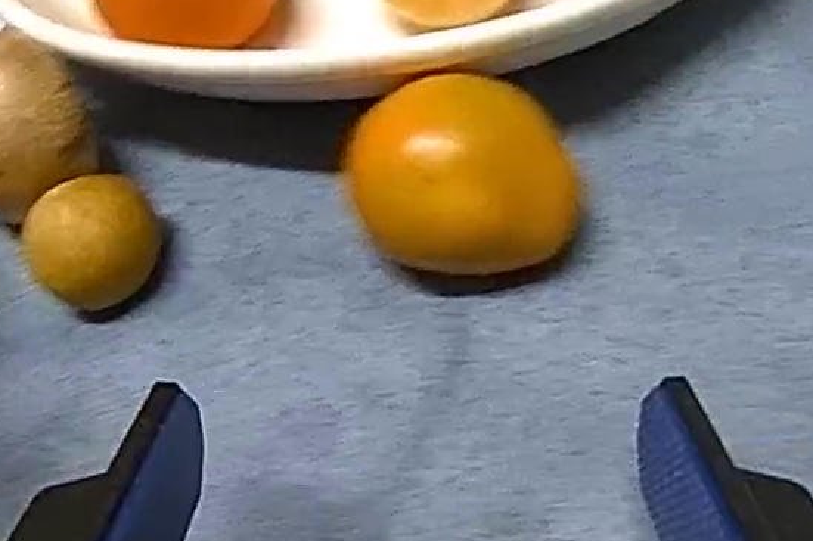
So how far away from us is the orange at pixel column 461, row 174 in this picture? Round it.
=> About 15cm.
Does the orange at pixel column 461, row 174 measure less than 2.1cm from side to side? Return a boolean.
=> False
